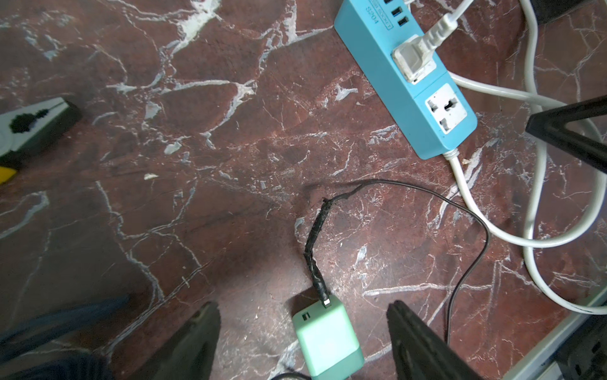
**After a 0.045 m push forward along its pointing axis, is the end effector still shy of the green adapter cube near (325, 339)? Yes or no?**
no

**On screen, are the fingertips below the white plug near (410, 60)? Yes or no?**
Yes.

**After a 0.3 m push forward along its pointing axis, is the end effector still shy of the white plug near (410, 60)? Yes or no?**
no

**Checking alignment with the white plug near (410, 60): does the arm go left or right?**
The white plug near (410, 60)? right.

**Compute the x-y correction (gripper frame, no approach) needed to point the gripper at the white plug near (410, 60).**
Go 9.0 cm right and 9.7 cm up.

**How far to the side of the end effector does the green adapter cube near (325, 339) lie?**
I'd say 1.6 cm right.

